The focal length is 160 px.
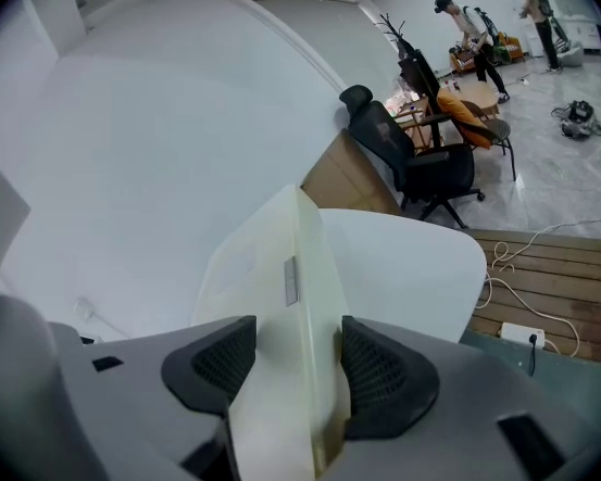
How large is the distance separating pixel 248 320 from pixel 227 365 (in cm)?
3.1

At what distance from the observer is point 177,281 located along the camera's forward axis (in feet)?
1.834

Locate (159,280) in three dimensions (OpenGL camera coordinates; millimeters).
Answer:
(-553, -163, -521)

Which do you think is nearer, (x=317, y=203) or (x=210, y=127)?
(x=210, y=127)

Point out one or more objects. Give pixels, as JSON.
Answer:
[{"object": "folder", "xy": [277, 274]}]

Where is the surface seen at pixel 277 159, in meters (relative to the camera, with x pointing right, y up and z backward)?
(-0.110, 0.393, -0.736)

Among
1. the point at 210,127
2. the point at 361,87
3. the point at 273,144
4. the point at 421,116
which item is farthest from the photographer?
the point at 421,116

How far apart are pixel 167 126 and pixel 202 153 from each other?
0.645ft

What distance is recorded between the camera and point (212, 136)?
57.2cm

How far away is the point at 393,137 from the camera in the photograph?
0.928m

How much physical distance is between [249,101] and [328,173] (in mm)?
560

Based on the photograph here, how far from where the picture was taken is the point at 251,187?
68.7 centimetres

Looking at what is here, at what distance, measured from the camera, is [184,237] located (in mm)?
562

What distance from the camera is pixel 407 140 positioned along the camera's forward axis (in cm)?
97.5

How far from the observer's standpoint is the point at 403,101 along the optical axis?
1.430 m

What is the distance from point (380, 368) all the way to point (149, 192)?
0.775 metres

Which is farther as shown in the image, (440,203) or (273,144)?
(440,203)

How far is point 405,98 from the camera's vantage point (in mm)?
1451
